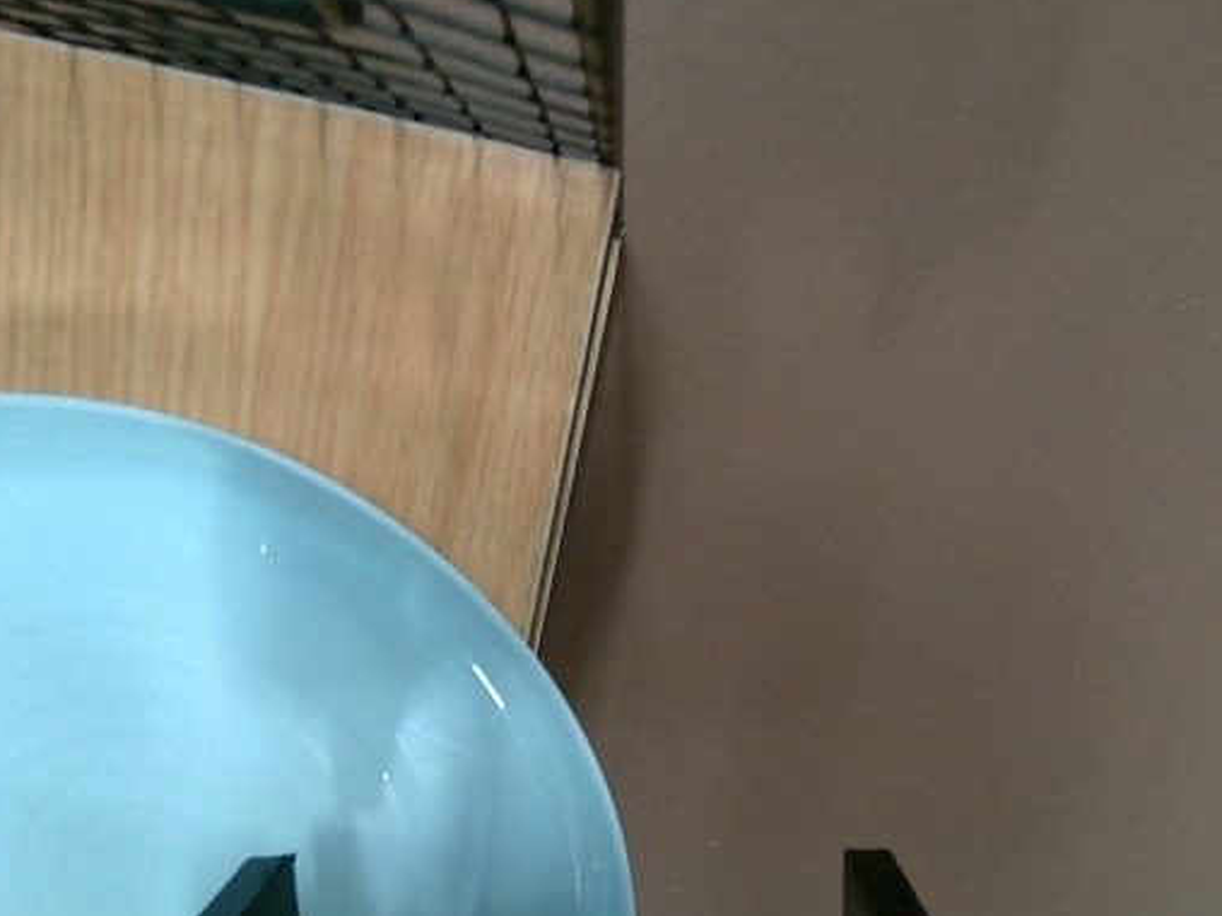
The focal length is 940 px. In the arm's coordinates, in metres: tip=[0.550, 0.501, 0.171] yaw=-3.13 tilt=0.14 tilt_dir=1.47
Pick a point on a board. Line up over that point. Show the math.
Board: pixel (268, 261)
Spot straight below the gripper: (572, 859)
Offset right in the picture ≈ -0.048 m
Offset up in the picture ≈ 0.104 m
Picture right, in the arm's axes = (cos(yaw), sin(yaw)) = (cos(-3.13), sin(-3.13)) = (-1.000, -0.012)
Picture up, in the arm's axes = (-sin(yaw), cos(yaw)) = (0.012, -1.000)
Move = offset right × picture right + offset up × picture up = -0.048 × (-1.000, -0.012) + 0.104 × (0.012, -1.000) = (0.049, -0.103) m
Target = tip + move = (0.550, 0.501) + (0.049, -0.103) = (0.599, 0.398) m
Distance to move = √(0.049² + (-0.103)²) = 0.114 m
Lined up before moving (within 0.02 m)? 0.114 ≥ 0.02, so no
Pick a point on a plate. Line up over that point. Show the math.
Plate: pixel (169, 743)
Spot straight below the gripper: (572, 859)
Offset right in the picture ≈ -0.073 m
Offset up in the picture ≈ 0.021 m
Picture right, in the arm's axes = (cos(yaw), sin(yaw)) = (cos(-3.13), sin(-3.13)) = (-1.000, -0.012)
Picture up, in the arm's axes = (-sin(yaw), cos(yaw)) = (0.012, -1.000)
Move = offset right × picture right + offset up × picture up = -0.073 × (-1.000, -0.012) + 0.021 × (0.012, -1.000) = (0.073, -0.020) m
Target = tip + move = (0.550, 0.501) + (0.073, -0.020) = (0.623, 0.481) m
Distance to move = √(0.073² + (-0.020)²) = 0.076 m
Lined up before moving (within 0.02 m)? 0.076 ≥ 0.02, so no
